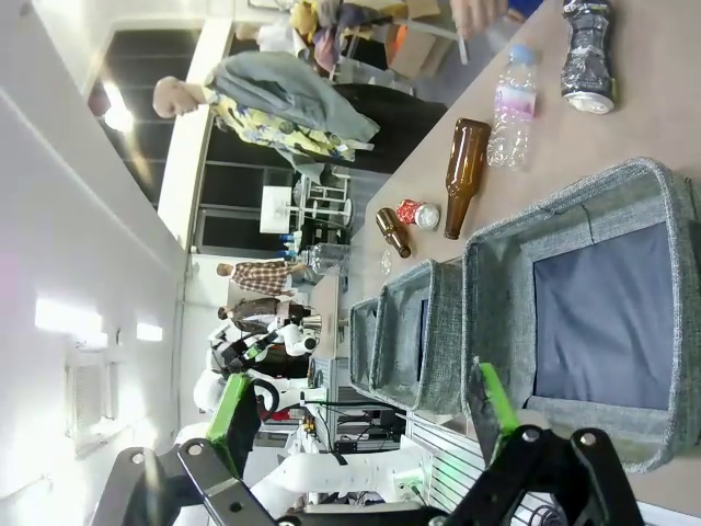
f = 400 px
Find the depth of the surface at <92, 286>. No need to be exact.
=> 267 cm.
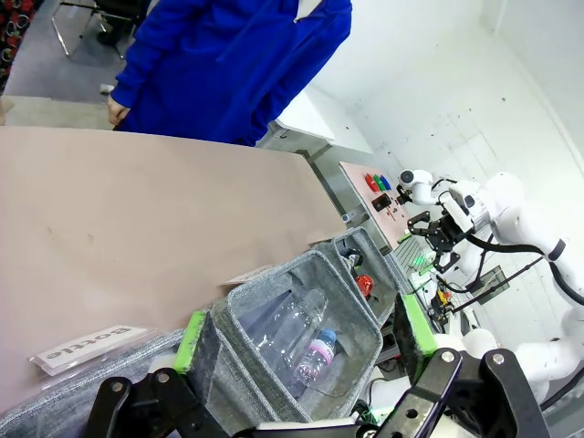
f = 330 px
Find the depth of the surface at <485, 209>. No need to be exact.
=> 68 cm.
